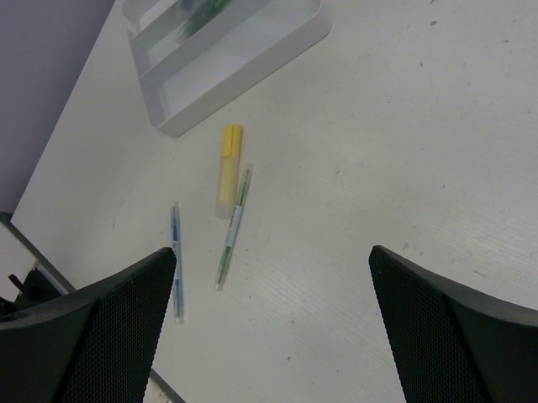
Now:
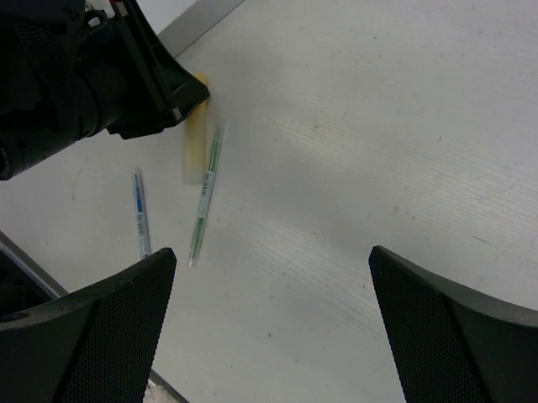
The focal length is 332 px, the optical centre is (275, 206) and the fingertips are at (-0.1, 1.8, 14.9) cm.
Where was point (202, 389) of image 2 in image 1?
out of view
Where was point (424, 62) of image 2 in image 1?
[430, 123]
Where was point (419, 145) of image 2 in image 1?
[425, 191]
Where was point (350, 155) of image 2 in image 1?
[366, 198]
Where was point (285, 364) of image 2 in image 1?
[302, 387]
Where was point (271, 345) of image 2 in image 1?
[289, 368]
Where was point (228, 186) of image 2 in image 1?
[256, 221]
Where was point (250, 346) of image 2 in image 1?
[270, 368]
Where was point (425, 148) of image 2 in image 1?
[431, 193]
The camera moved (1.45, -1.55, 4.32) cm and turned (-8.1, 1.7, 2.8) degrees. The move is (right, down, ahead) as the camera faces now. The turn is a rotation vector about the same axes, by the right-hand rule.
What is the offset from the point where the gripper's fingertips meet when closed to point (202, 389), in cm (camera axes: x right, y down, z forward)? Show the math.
Match in image 1: out of view, so can't triangulate
Estimated depth ≈ 33.6 cm
Right of the camera ≈ -7.5 cm
Down from the camera ≈ 18.8 cm
Offset = (right, down, depth) - fingertips = (-7.5, 18.8, 33.6) - (-0.1, 1.8, 14.9) = (-7.4, 17.0, 18.7) cm
Is that point where the fingertips would close? no
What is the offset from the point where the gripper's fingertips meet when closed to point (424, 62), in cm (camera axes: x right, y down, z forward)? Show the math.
Match in image 1: (430, 123)
Lens distortion: small
With the camera's turn undone = (430, 123) rotated by (8.1, -1.7, -2.8) degrees = (420, 65)
Shift in x = 420 - 424 = -4 px, too small to triangulate
Estimated depth ≈ 26.3 cm
Right of the camera ≈ 12.0 cm
Down from the camera ≈ -11.6 cm
Offset = (right, down, depth) - fingertips = (12.0, -11.6, 26.3) - (-0.1, 1.8, 14.9) = (12.1, -13.4, 11.4) cm
Is that point where the fingertips would close? no
